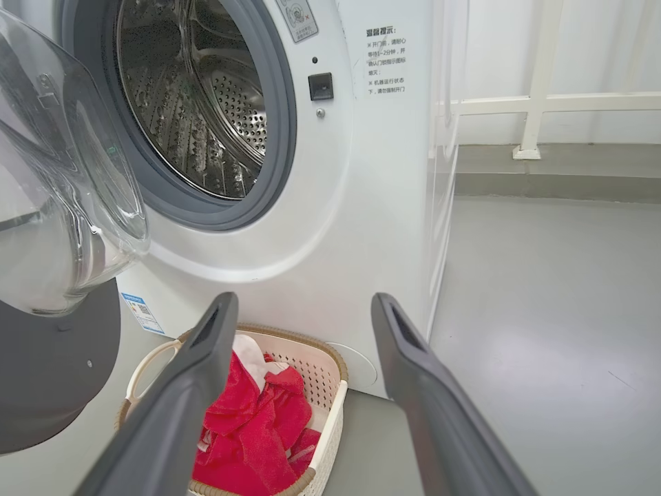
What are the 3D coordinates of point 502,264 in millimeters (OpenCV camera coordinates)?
(400, 42, 839)

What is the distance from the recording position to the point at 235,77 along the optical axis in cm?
75.1

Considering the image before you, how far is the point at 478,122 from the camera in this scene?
1.240 m

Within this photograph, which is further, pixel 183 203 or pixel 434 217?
pixel 183 203

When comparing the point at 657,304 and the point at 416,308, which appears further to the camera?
the point at 657,304

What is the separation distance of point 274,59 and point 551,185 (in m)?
1.001

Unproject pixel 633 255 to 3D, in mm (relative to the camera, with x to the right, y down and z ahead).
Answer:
(680, 19, 813)

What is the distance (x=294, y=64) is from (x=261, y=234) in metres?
0.209

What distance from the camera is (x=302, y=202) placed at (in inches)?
15.94

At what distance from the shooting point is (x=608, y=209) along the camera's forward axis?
3.227 ft

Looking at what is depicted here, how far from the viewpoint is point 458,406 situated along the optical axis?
6.9 centimetres

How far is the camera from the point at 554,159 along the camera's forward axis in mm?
1123

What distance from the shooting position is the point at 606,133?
1180 millimetres

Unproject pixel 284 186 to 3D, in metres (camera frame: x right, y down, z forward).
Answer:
(-0.057, -0.073, 0.405)

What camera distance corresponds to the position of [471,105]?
3.804 ft

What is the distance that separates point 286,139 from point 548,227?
845 mm

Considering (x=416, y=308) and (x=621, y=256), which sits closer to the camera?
(x=416, y=308)

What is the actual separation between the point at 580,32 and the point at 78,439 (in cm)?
158.4

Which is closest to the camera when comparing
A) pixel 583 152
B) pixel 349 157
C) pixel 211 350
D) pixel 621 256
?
pixel 211 350

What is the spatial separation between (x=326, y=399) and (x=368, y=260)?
0.277 metres

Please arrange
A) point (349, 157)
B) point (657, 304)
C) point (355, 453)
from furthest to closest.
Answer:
1. point (657, 304)
2. point (355, 453)
3. point (349, 157)

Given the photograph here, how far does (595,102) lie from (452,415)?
1288mm

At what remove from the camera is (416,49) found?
27.2 centimetres
